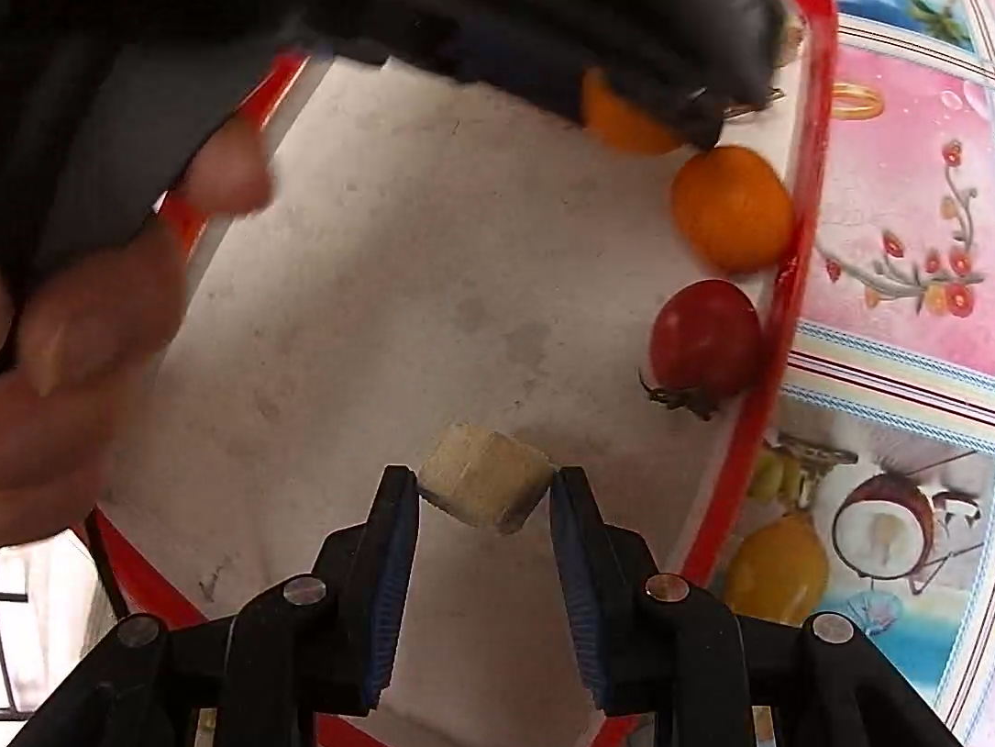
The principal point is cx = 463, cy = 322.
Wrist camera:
**Question:** In centimeters, what is the displacement from the camera's optical center to the beige chunk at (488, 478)? Use the axes x right, y down, z forward.
**Answer:** (0.2, 2.8, 11.1)

